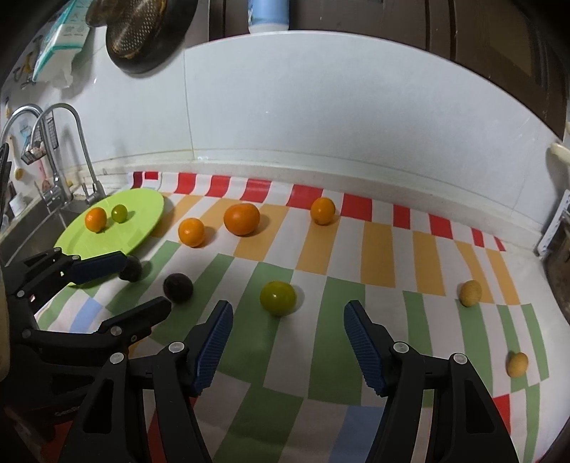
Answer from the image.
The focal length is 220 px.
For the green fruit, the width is 3 cm.
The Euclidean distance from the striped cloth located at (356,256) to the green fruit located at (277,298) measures 11 cm.
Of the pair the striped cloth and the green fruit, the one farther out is the striped cloth.
